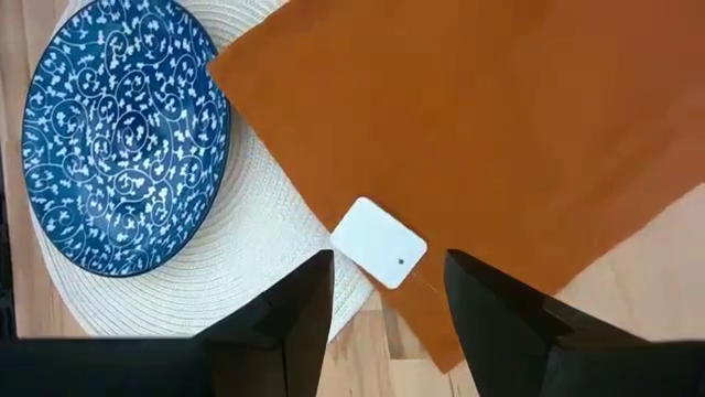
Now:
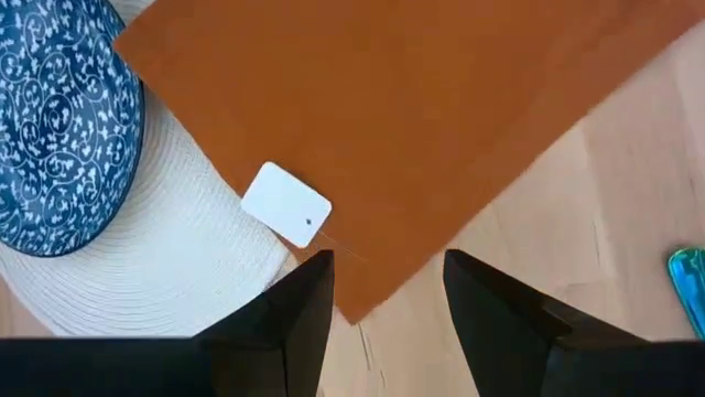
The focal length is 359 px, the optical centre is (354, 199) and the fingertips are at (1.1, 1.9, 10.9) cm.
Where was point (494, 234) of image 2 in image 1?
[609, 289]
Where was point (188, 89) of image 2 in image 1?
[280, 117]
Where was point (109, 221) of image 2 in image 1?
[183, 245]
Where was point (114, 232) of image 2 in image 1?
[184, 256]
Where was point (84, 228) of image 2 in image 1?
[152, 250]
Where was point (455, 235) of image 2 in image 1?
[564, 286]
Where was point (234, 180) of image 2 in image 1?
[323, 214]
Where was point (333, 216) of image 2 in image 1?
[427, 256]
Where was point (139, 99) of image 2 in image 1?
[224, 122]
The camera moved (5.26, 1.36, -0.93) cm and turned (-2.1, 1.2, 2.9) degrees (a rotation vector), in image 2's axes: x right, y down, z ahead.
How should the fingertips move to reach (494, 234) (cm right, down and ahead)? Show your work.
Match in image 1: (609, 289)
Lens distortion: small
Without the rotation = (609, 289) rotated by (2.1, -1.2, -2.9) degrees = (600, 261)
Disparity in x = 600 - 494 = 106 px
Pixels from centre = 600 - 354 = 246 px
Depth = (focal length · move right - pixels from centre · move ahead) / disparity = (359 · 5.26 - 246 · (-0.93)) / 106 = (1888.34 - (-228.78)) / 106 = 2117.12 / 106 = 20.0 cm
Right of the camera = (x - centre x) · depth / focal length = (494 - 354) · 20.0 / 359 = 7.8 cm
Down from the camera = (y - centre y) · depth / focal length = (234 - 199) · 20.0 / 359 = 1.9 cm
From the fingertips = (right, down, depth) - fingertips = (7.8, 1.9, 20.0) - (1.1, 1.9, 10.9) = (6.7, 0.0, 9.1) cm
Between the fingers? no
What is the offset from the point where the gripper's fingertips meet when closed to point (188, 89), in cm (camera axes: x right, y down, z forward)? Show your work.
Match in image 1: (280, 117)
Lens distortion: small
Without the rotation = (280, 117) rotated by (2.1, -1.2, -2.9) degrees = (267, 107)
Disparity in x = 267 - 188 = 79 px
Pixels from centre = 267 - 354 = -87 px
Depth = (focal length · move right - pixels from centre · move ahead) / disparity = (359 · 5.26 - (-87) · (-0.93)) / 79 = (1888.34 - 80.91) / 79 = 1807.43 / 79 = 22.9 cm
Right of the camera = (x - centre x) · depth / focal length = (188 - 354) · 22.9 / 359 = -10.6 cm
Down from the camera = (y - centre y) · depth / focal length = (89 - 199) · 22.9 / 359 = -7.0 cm
From the fingertips = (right, down, depth) - fingertips = (-10.6, -7.0, 22.9) - (1.1, 1.9, 10.9) = (-11.7, -8.9, 12.0) cm
Between the fingers? no
